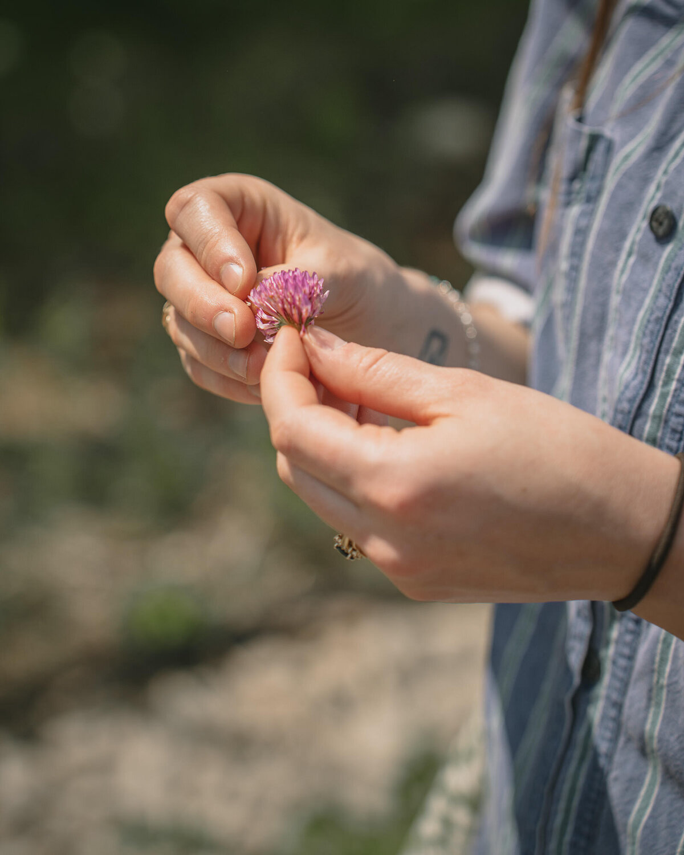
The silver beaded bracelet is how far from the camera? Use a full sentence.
Seen from the camera, the silver beaded bracelet lies at a depth of 34.5 cm.
